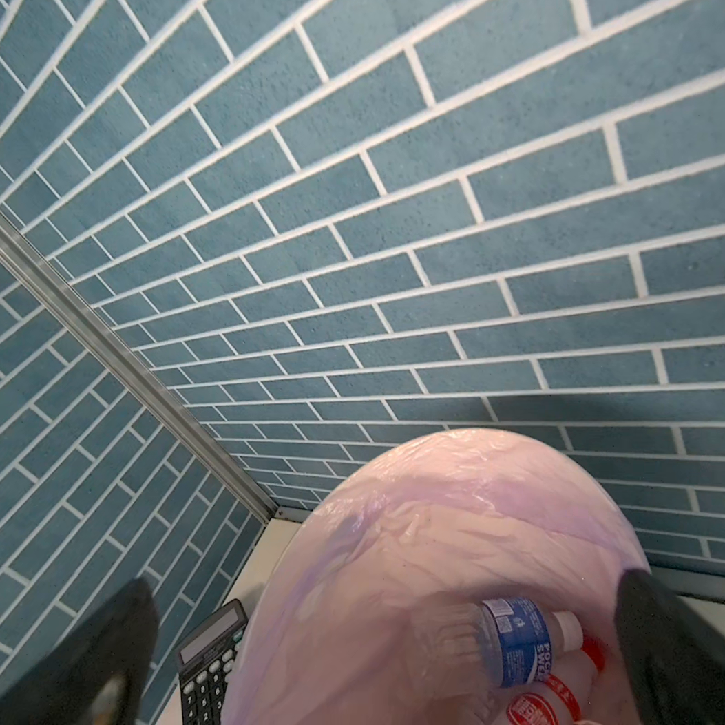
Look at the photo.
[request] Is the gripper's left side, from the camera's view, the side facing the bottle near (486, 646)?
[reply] no
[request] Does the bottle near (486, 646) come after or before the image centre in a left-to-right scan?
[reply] after
